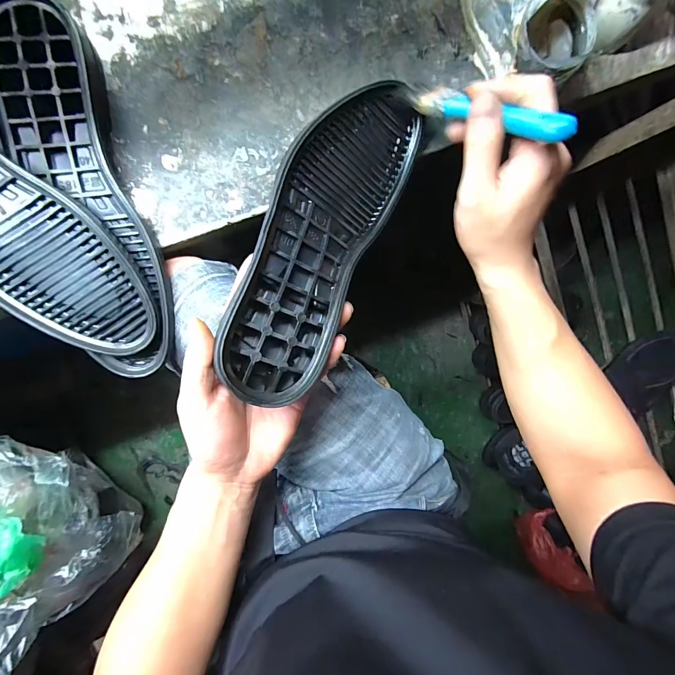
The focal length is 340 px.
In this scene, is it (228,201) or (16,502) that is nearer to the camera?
(228,201)

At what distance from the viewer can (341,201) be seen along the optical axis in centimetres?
30.1

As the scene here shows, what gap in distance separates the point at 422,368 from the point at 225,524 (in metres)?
0.91

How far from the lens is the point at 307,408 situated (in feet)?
1.20

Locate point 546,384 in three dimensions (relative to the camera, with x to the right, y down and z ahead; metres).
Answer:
(0.196, 0.044, 0.315)

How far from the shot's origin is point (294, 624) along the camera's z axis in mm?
258

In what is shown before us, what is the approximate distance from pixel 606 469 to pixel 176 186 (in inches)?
18.52

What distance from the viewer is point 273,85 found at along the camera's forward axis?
1.029 ft

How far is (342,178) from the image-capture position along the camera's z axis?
0.30 m

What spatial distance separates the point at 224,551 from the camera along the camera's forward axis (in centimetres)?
28.7

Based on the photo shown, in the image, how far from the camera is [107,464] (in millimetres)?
1010

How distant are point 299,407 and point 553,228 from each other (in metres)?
0.63

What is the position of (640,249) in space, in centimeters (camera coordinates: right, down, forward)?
(58.6, -17.1, 64.9)

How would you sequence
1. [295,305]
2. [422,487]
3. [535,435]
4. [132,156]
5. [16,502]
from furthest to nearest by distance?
[16,502]
[422,487]
[535,435]
[132,156]
[295,305]

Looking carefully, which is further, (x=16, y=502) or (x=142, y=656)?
(x=16, y=502)

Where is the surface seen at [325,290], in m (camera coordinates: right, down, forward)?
(-0.010, -0.039, 0.277)

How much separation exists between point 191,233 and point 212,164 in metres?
0.07

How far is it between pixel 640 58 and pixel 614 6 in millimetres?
78

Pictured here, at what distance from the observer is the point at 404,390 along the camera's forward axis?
1.09m

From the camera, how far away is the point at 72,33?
0.884ft

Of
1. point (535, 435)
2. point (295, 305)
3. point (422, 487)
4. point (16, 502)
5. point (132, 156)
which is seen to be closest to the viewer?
point (295, 305)

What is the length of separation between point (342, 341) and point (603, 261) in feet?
2.10

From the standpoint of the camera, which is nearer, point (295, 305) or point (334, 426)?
point (295, 305)
